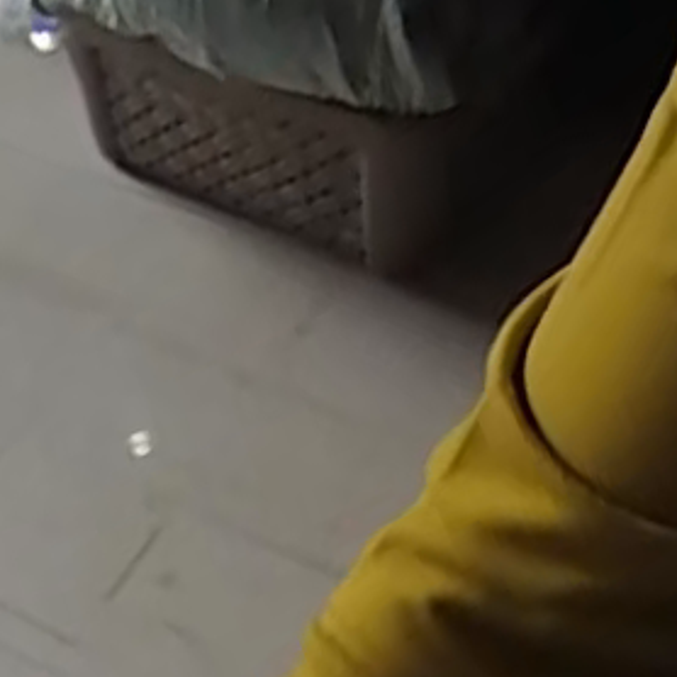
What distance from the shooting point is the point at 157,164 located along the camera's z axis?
171.1 cm

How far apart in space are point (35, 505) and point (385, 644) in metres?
1.173

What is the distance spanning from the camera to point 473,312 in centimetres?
160.0

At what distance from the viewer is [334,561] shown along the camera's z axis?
4.555 ft

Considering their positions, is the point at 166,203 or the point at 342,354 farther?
the point at 166,203

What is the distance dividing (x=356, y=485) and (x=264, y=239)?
0.371 m

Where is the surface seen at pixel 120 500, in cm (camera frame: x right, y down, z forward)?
(-22.3, 16.5, 142.9)

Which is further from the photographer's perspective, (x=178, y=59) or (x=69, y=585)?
(x=178, y=59)

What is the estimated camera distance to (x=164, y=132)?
1.651 m

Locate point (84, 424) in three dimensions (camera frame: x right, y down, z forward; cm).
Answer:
(-28.0, 9.5, 154.0)

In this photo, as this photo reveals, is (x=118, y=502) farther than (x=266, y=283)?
No

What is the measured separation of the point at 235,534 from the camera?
4.575 ft

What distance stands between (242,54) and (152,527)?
0.477 meters

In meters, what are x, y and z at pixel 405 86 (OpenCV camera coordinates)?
(0.064, -0.243, 1.383)

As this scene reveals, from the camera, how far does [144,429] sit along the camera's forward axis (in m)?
1.520

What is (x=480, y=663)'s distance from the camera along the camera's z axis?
0.321 m

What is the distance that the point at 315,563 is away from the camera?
137.5 centimetres

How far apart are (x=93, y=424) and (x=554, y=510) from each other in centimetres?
128.2

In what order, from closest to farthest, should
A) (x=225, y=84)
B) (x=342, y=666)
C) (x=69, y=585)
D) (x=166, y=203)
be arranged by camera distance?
(x=342, y=666) < (x=69, y=585) < (x=225, y=84) < (x=166, y=203)

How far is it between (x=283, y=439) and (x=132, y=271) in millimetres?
314

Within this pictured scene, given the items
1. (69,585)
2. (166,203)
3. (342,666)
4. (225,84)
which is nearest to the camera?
(342,666)

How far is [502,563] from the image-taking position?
1.032 feet

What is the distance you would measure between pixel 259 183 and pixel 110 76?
209mm
